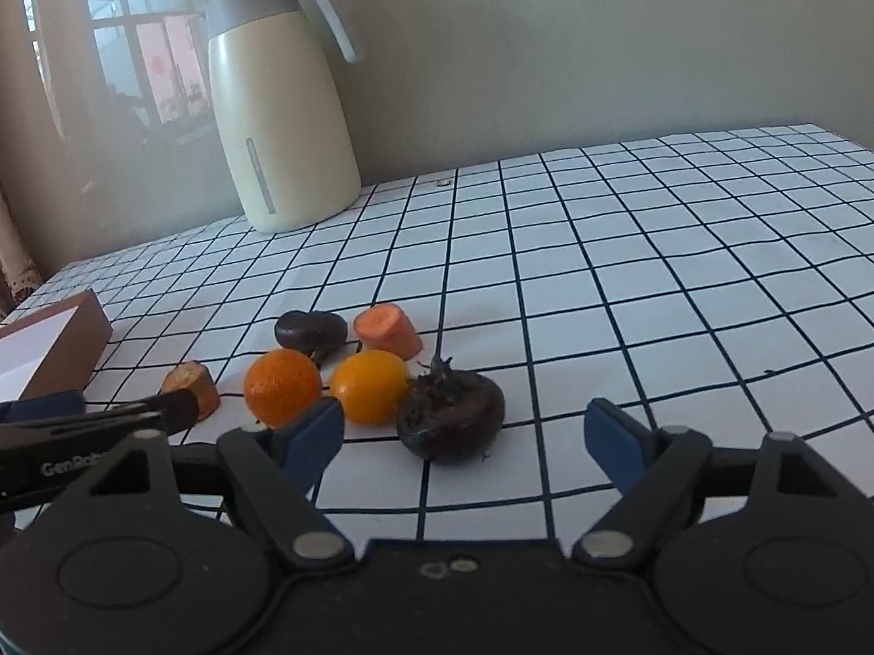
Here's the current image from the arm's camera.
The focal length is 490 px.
Which way, left or right, should the dark fruit at x=452, y=413 be dragged across the image to reach the orange fruit at x=281, y=381?
(A) right
(B) left
(B)
width of the dark fruit at x=452, y=413 more than 97 mm?
(A) Yes
(B) No
(B)
